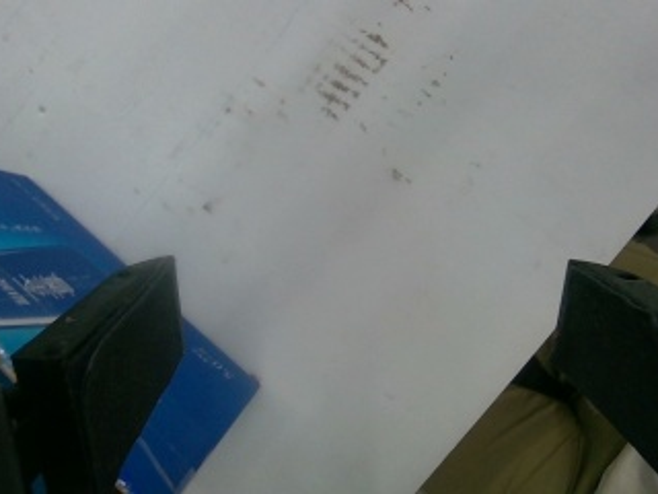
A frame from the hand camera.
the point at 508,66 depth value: 33.4 centimetres
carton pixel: 42,272
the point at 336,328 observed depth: 33.4 centimetres
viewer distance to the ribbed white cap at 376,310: Ribbed white cap not found
